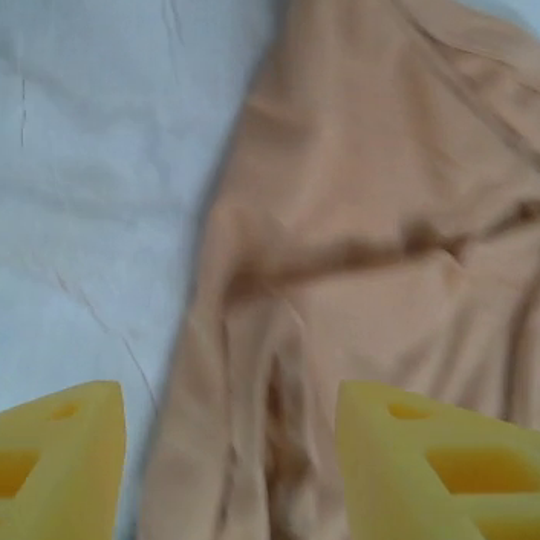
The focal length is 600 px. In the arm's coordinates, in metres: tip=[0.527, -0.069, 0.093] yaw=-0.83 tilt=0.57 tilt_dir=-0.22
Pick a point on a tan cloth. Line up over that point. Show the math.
Tan cloth: pixel (445, 217)
Going straight down, the gripper lands at: (106, 293)
Offset right in the image ≈ 0.108 m
Offset up in the image ≈ 0.010 m
Image right, in the arm's axes = (cos(yaw), sin(yaw)) = (cos(-0.83), sin(-0.83)) = (0.675, -0.738)
Image up, in the arm's axes = (-sin(yaw), cos(yaw)) = (0.738, 0.675)
Move = offset right · image right + offset up · image up = 0.108 · (0.675, -0.738) + 0.010 · (0.738, 0.675) = (0.080, -0.073) m
New position = tip + move = (0.527, -0.069) + (0.080, -0.073) = (0.607, -0.142) m
Distance to move = √(0.080² + (-0.073)²) = 0.108 m
Lined up already (within 0.02 m)? 0.108 ≥ 0.02, so no
